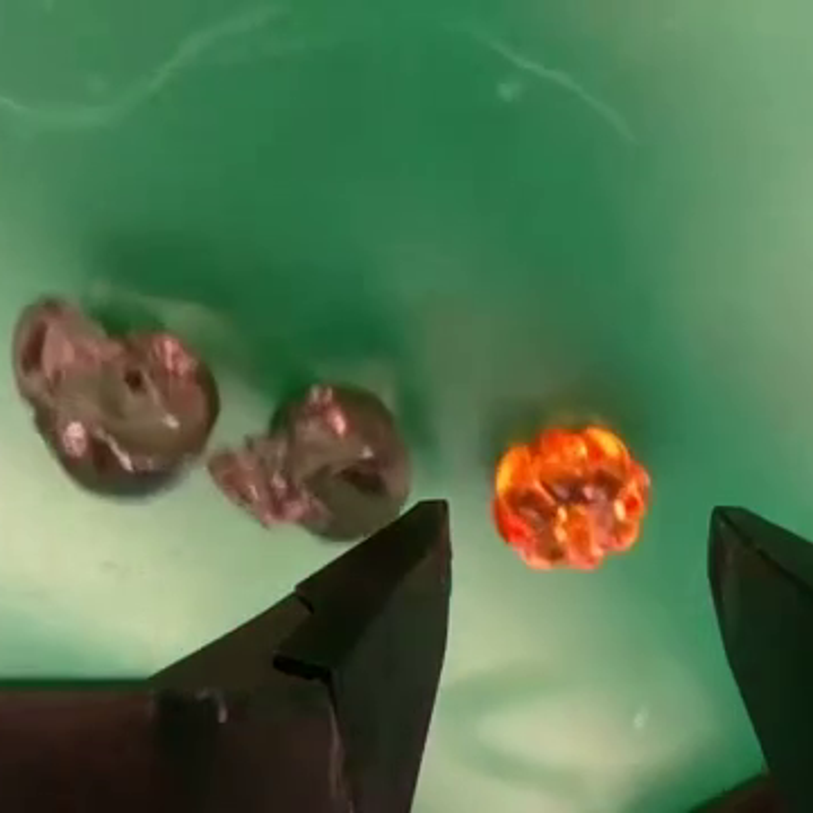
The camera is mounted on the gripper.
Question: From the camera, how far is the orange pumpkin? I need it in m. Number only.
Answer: 0.102

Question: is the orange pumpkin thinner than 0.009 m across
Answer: no

